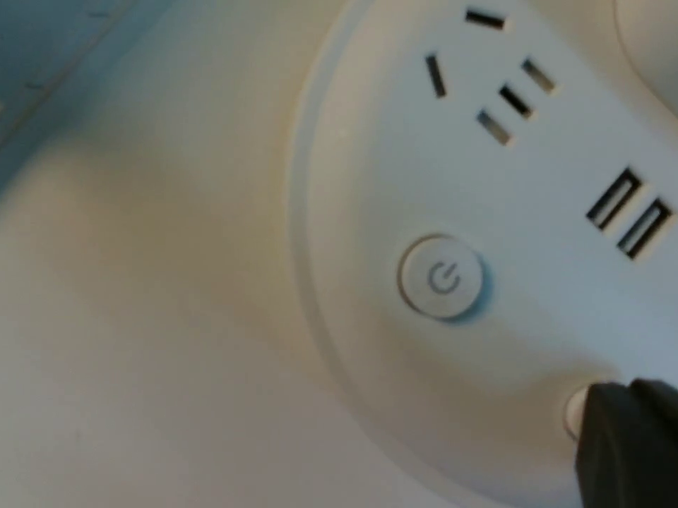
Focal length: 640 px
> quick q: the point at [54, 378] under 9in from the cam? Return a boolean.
True
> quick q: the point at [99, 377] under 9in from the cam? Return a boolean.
True
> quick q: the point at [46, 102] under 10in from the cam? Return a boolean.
True
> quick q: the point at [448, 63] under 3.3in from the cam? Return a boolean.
False
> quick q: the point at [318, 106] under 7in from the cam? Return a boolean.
True
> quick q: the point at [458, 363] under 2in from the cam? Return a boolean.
False
